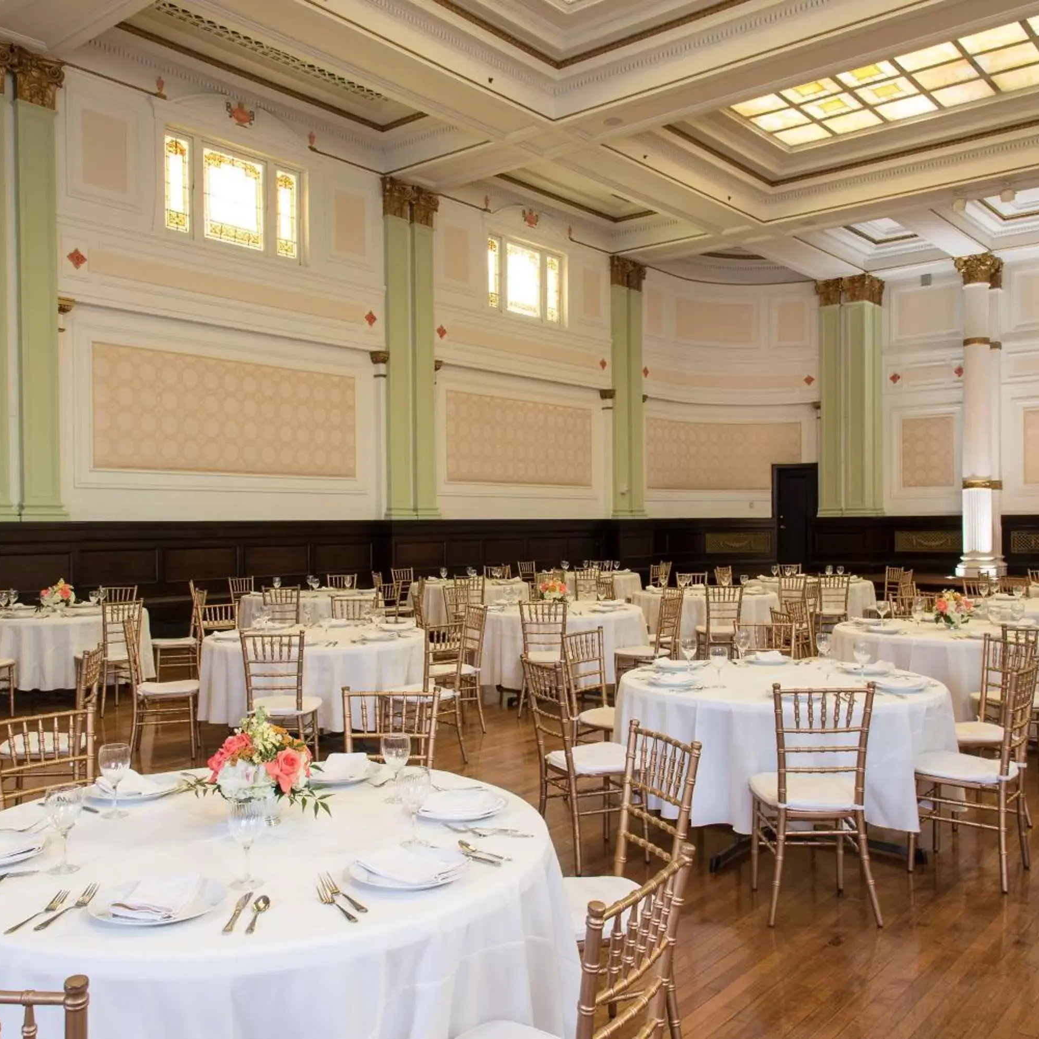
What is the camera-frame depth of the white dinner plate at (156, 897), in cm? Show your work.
Edges: (88, 913), (225, 890)
Physical size across the view: about 31.0 cm
Apparent size = sqrt((225 - 88)^2 + (913 - 890)^2) = 139 px
Focal length: about 1000 px
Distance from the camera = focal length * physical size / apparent size = 1000 * 31.0 / 139 = 223.0 cm
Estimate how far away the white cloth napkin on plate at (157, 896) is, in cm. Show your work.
Edges: (109, 902), (199, 894)
Physical size across the view: about 19.8 cm
Apparent size = sqrt((199 - 109)^2 + (902 - 894)^2) = 90 px
Distance from the camera = focal length * physical size / apparent size = 1000 * 19.8 / 90 = 220.0 cm
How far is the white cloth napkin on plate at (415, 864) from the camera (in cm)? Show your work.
Edges: (349, 866), (466, 866)
Physical size across the view: about 28.0 cm
Apparent size = 466 - 349 = 117 px
Distance from the camera = focal length * physical size / apparent size = 1000 * 28.0 / 117 = 239.3 cm
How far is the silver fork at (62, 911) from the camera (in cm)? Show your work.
Edges: (35, 931), (97, 883)
Physical size across the view: about 17.8 cm
Apparent size = sqrt((97 - 35)^2 + (931 - 883)^2) = 78 px
Distance from the camera = focal length * physical size / apparent size = 1000 * 17.8 / 78 = 228.2 cm
